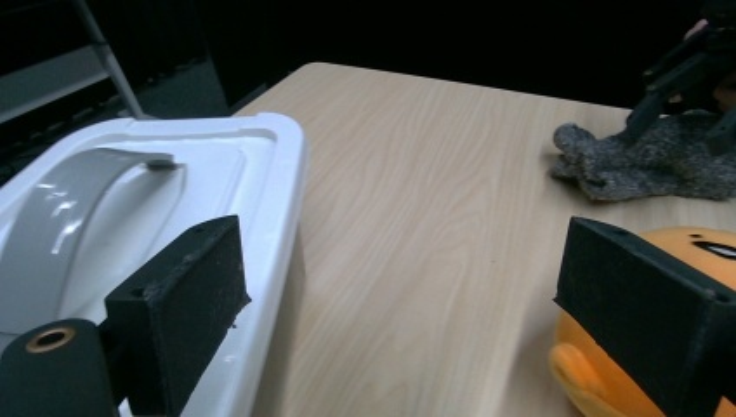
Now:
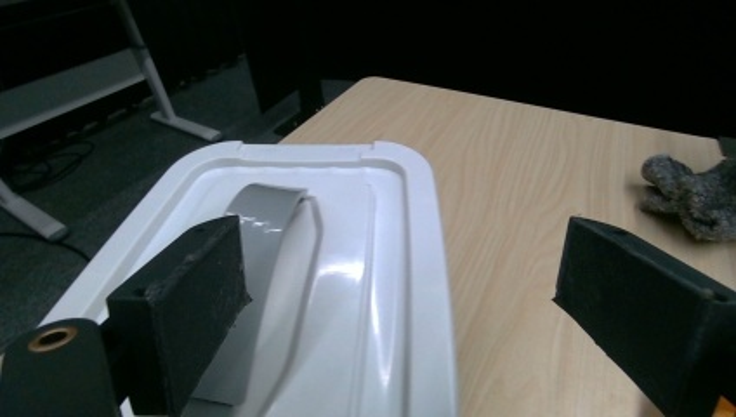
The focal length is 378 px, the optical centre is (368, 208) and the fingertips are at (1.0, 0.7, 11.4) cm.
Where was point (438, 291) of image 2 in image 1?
[272, 238]
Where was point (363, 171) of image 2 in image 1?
[242, 140]
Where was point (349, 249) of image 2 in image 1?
[204, 207]
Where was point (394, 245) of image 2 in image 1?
[250, 203]
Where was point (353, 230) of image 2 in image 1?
[212, 191]
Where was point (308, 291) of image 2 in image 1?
[154, 244]
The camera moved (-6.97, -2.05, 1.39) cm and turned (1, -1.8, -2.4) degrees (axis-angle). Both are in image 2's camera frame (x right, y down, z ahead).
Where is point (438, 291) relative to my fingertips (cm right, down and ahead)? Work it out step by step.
Match in image 1: (272, 238)
Lens distortion: small
With the camera's turn undone = (272, 238) rotated by (-1, 1.8, 2.4) degrees = (283, 241)
Parallax in x = 283 - 438 = -155 px
Pixels from centre = 283 - 368 = -85 px
Depth = (focal length * move right - pixels from centre * move ahead) / parallax = (378 * (-6.97) - (-85) * 1.39) / (-155) = (-2634.66 - (-118.15)) / (-155) = -2516.51 / (-155) = 16.2 cm
Right of the camera = (x - centre x) * depth / focal length = (438 - 368) * 16.2 / 378 = 3.0 cm
Down from the camera = (y - centre y) * depth / focal length = (291 - 208) * 16.2 / 378 = 3.6 cm
Offset = (right, down, depth) - fingertips = (3.0, 3.6, 16.2) - (1.0, 0.7, 11.4) = (2.0, 2.9, 4.8) cm
Is that point where the fingertips would close? no
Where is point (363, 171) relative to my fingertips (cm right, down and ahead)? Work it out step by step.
Match in image 1: (242, 140)
Lens distortion: small
With the camera's turn undone = (242, 140) rotated by (-1, 1.8, 2.4) degrees = (258, 143)
Parallax in x = 258 - 363 = -105 px
Pixels from centre = 258 - 368 = -110 px
Depth = (focal length * move right - pixels from centre * move ahead) / parallax = (378 * (-6.97) - (-110) * 1.39) / (-105) = (-2634.66 - (-152.9)) / (-105) = -2481.76 / (-105) = 23.6 cm
Right of the camera = (x - centre x) * depth / focal length = (363 - 368) * 23.6 / 378 = -0.3 cm
Down from the camera = (y - centre y) * depth / focal length = (171 - 208) * 23.6 / 378 = -2.3 cm
Offset = (right, down, depth) - fingertips = (-0.3, -2.3, 23.6) - (1.0, 0.7, 11.4) = (-1.3, -3.0, 12.2) cm
Is that point where the fingertips would close? no
